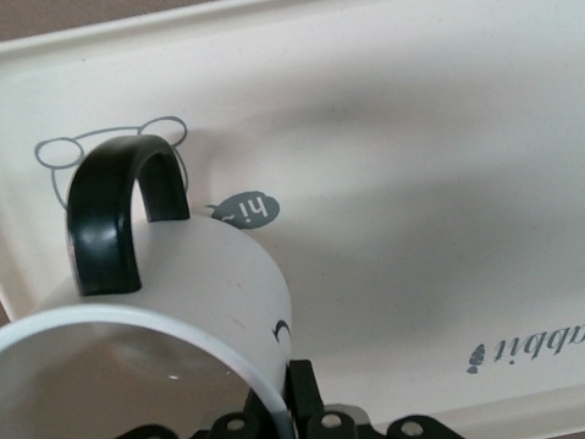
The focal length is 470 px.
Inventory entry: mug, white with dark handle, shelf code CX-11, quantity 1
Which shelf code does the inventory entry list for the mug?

CX-11

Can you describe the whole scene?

A mug lies in the lower left, its open rim toward the camera, in front of a pale tray with a raised edge. The tray has a simple line drawing, a dark speech bubble and some lettering, which appear upside down. Black gripper parts with round metal fasteners show along the bottom edge.

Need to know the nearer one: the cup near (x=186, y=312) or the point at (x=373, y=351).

The cup near (x=186, y=312) is nearer the lens.

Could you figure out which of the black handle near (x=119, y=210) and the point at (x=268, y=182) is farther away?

It's the point at (x=268, y=182).

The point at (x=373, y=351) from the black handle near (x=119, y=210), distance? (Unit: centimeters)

Around 14.7 centimeters, point to point.

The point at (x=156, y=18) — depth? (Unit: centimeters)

Roughly 16.7 centimeters.

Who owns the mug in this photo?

The photo can't tell me that.

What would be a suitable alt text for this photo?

A white mug with a black handle is seen up close against a pale tray printed with grey drawings and lettering.

